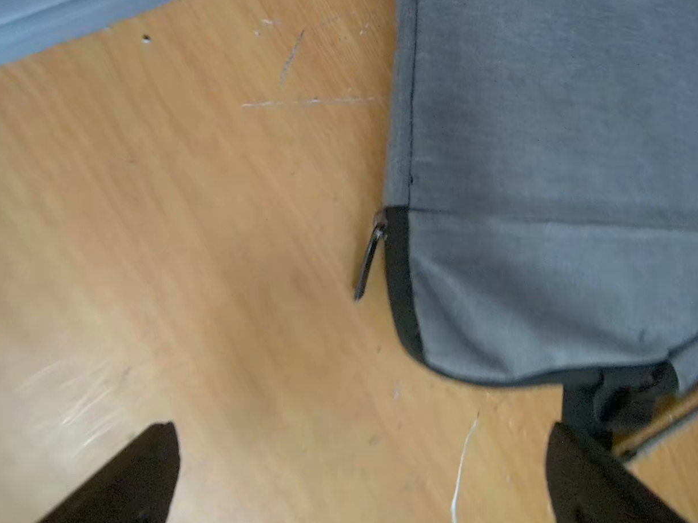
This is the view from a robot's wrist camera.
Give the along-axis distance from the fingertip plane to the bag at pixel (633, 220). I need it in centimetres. About 11 cm.
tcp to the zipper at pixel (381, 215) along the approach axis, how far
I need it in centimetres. About 10 cm.
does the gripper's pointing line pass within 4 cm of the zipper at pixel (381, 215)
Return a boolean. True
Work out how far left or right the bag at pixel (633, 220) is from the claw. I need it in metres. 0.15 m right.
